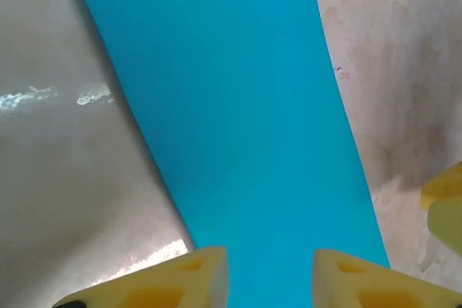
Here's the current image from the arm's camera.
Relative to where the gripper currently aims, the paper near (208, 21) lies 2 centimetres left and 5 centimetres up.
